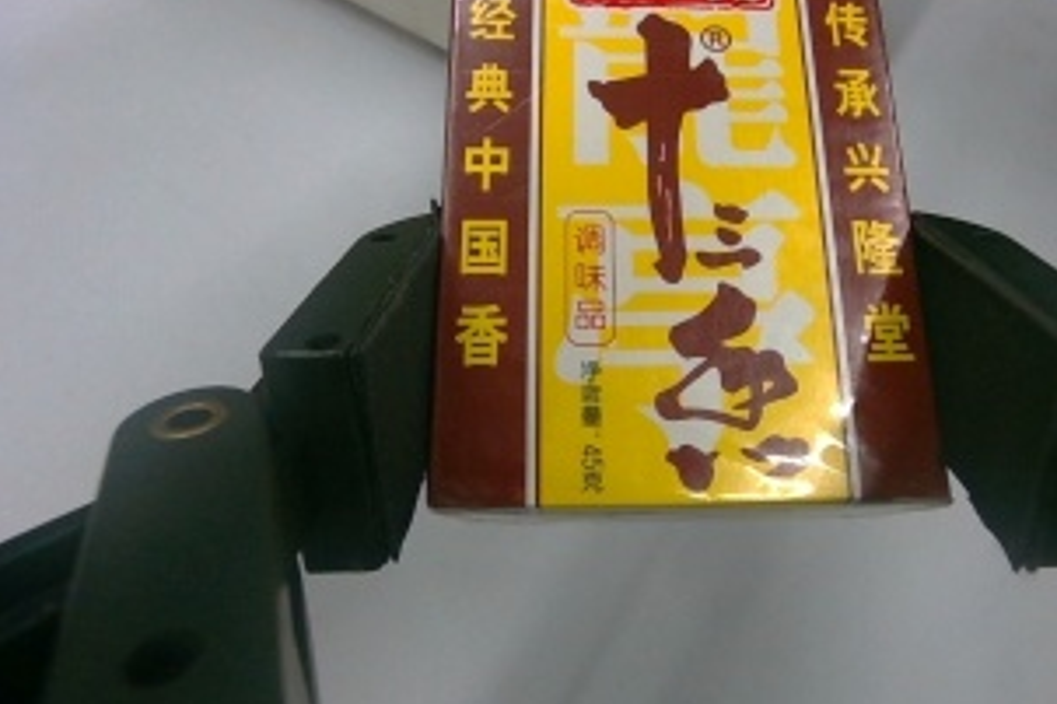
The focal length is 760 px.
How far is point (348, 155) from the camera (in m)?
0.22
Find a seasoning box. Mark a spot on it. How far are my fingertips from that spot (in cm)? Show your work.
Where the fingertips would meet: at (659, 279), depth: about 10.8 cm
Seasoning box: at (684, 366), depth: about 8.2 cm
Ahead = object depth - fingertip depth = 8.2 - 10.8 = -2.6 cm
Right of the fingertips: about 0.2 cm
Down from the fingertips: about 1.0 cm
Distance = sqrt(ahead^2 + right^2 + down^2) = sqrt((-2.6)^2 + 0.2^2 + 1.0^2) = 2.8 cm
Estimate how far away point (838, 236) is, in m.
0.09
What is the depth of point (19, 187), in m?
0.20
